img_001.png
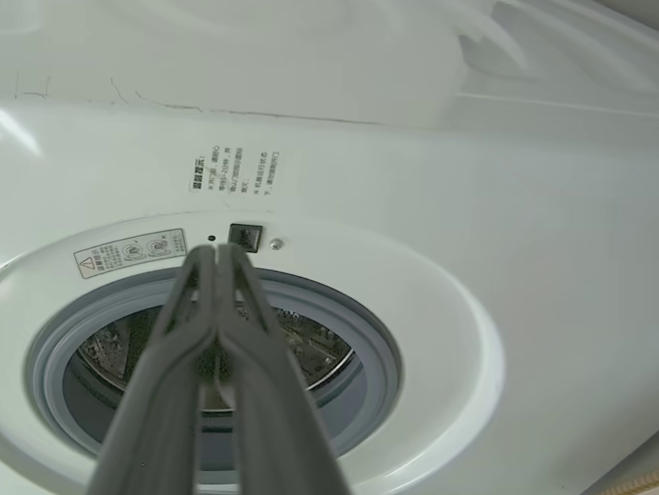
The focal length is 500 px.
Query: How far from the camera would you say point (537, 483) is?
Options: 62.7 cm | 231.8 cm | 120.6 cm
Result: 62.7 cm
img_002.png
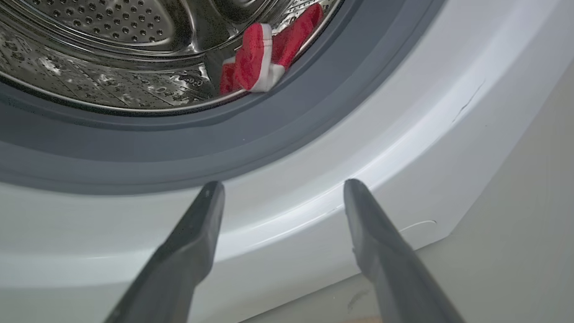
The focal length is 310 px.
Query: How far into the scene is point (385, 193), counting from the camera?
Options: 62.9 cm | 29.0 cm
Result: 29.0 cm
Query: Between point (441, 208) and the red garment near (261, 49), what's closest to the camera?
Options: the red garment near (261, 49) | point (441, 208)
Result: the red garment near (261, 49)
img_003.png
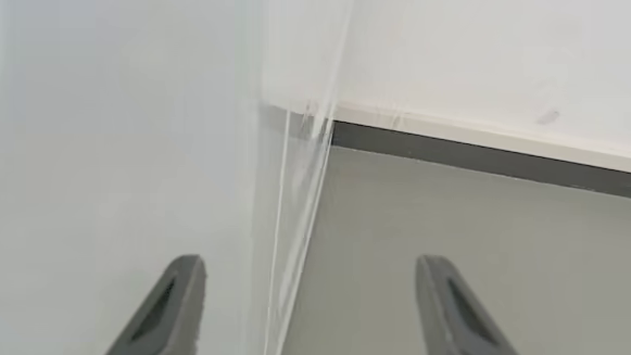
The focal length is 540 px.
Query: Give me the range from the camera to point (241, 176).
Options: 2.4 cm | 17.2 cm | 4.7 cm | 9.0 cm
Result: 17.2 cm
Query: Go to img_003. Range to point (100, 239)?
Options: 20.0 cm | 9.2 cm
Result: 20.0 cm
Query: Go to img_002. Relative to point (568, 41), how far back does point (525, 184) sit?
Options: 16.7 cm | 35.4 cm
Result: 35.4 cm
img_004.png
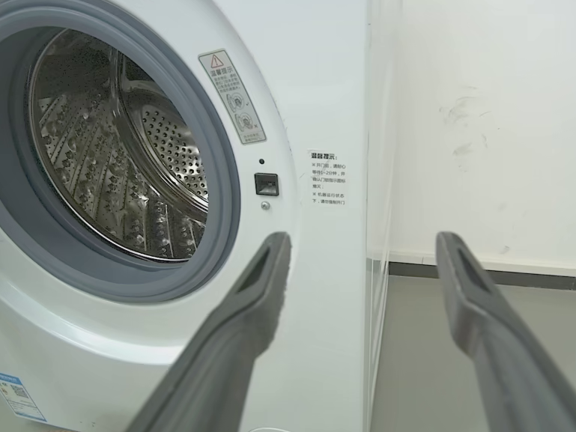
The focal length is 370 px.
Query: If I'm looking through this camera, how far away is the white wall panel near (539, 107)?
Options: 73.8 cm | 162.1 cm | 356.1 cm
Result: 73.8 cm
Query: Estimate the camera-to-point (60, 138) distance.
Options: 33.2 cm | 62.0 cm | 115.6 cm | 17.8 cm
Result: 62.0 cm
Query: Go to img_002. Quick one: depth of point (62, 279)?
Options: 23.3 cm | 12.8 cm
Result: 23.3 cm
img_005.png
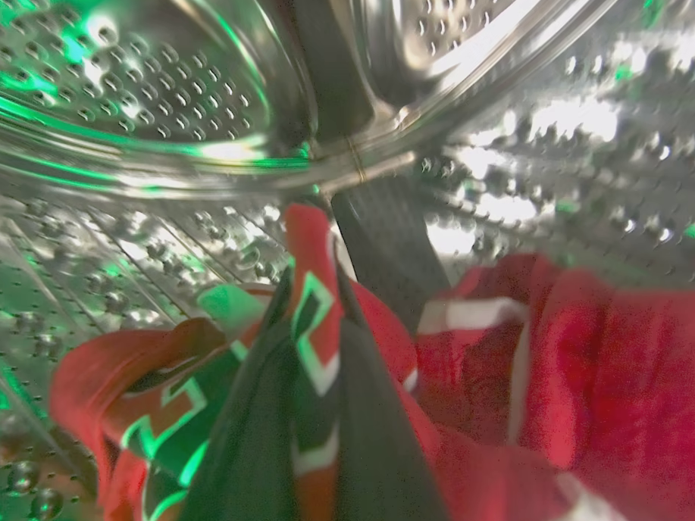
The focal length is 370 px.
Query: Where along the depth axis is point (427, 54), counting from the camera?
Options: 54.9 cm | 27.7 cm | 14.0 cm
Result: 27.7 cm
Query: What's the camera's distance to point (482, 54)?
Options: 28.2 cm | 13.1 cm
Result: 28.2 cm
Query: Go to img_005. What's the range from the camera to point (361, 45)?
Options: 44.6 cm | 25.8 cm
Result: 25.8 cm
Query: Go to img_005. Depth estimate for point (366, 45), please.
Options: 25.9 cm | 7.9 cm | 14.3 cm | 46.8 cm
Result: 25.9 cm
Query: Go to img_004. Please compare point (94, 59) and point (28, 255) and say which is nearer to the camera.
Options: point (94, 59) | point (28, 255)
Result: point (28, 255)
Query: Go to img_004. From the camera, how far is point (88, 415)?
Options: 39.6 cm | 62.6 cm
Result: 62.6 cm
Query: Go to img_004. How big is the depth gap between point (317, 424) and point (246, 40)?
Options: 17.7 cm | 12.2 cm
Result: 17.7 cm
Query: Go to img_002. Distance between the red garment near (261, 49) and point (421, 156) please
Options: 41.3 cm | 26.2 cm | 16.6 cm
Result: 16.6 cm
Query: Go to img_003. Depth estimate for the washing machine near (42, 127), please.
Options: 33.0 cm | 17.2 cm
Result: 17.2 cm
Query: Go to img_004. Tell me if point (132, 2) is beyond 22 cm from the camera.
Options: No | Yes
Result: Yes
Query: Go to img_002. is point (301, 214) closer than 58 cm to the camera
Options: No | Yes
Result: Yes
